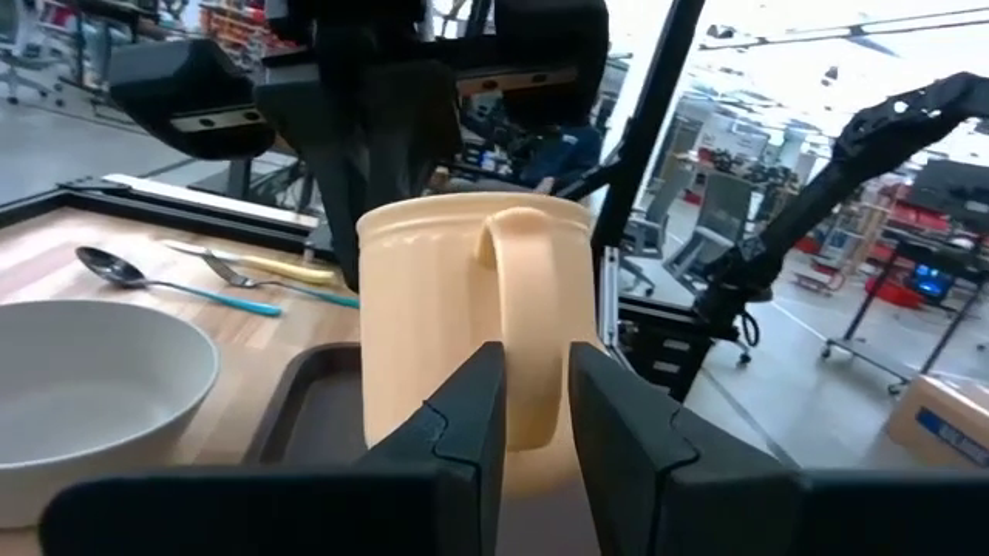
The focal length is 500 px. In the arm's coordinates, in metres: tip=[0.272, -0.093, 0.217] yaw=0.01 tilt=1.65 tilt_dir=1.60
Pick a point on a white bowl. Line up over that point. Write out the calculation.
White bowl: at (93, 385)
Where the gripper would land: (544, 368)
Error right in the image ≈ -0.260 m
Error up in the image ≈ 0.227 m, after correcting for the viewing angle (in raw pixels, the point is below the landing spot)
Image right, in the arm's axes = (cos(yaw), sin(yaw)) = (cos(0.01), sin(0.01)) = (1.000, 0.010)
Image up, in the arm's axes = (-sin(yaw), cos(yaw)) = (-0.010, 1.000)
Move = error right × image right + error up × image up = -0.260 × (1.000, 0.010) + 0.227 × (-0.010, 1.000) = (-0.262, 0.224) m
Target = tip + move = (0.272, -0.093) + (-0.262, 0.224) = (0.010, 0.131) m
Length of the move = √((-0.262)² + 0.224²) = 0.345 m
Lined up before the move (within 0.02 m)? 0.345 ≥ 0.02, so no
